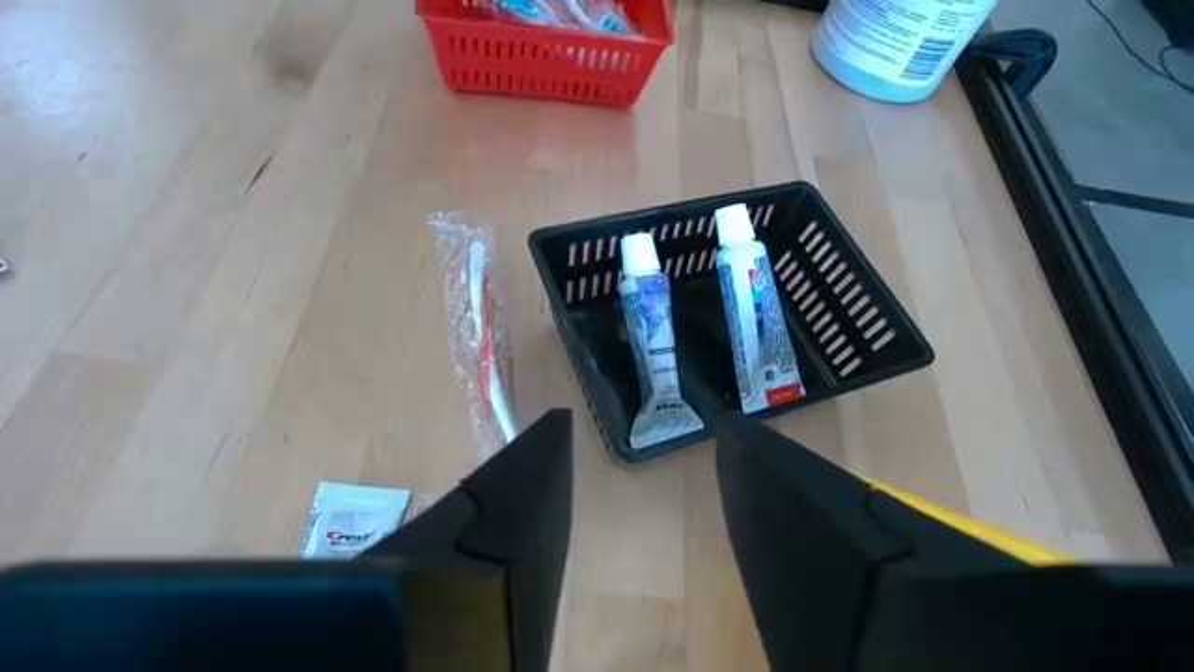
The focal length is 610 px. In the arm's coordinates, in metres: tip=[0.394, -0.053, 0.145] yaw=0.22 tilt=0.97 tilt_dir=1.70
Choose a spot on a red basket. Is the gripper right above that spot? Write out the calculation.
Red basket: pixel (499, 56)
Spot straight below the gripper: (564, 602)
Error right in the picture: about -0.054 m
Error up in the picture: about 0.293 m
Picture right, in the arm's axes = (cos(yaw), sin(yaw)) = (cos(0.22), sin(0.22)) = (0.976, 0.218)
Picture up, in the arm's axes = (-sin(yaw), cos(yaw)) = (-0.218, 0.976)
Move = error right * picture right + error up * picture up = -0.054 * (0.976, 0.218) + 0.293 * (-0.218, 0.976) = (-0.117, 0.274) m
Goal = tip + move = (0.394, -0.053) + (-0.117, 0.274) = (0.277, 0.221) m
Distance to move = sqrt((-0.117)^2 + 0.274^2) = 0.298 m
Lined up (within 0.02 m)? 0.298 >= 0.02, so no
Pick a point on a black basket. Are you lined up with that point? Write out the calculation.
Black basket: pixel (860, 344)
Spot straight below the gripper: (564, 602)
Error right in the picture: about 0.138 m
Error up in the picture: about 0.116 m
Picture right, in the arm's axes = (cos(yaw), sin(yaw)) = (cos(0.22), sin(0.22)) = (0.976, 0.218)
Picture up, in the arm's axes = (-sin(yaw), cos(yaw)) = (-0.218, 0.976)
Move = error right * picture right + error up * picture up = 0.138 * (0.976, 0.218) + 0.116 * (-0.218, 0.976) = (0.109, 0.143) m
Goal = tip + move = (0.394, -0.053) + (0.109, 0.143) = (0.503, 0.090) m
Distance to move = sqrt(0.109^2 + 0.143^2) = 0.180 m
Lined up (within 0.02 m)? 0.180 >= 0.02, so no
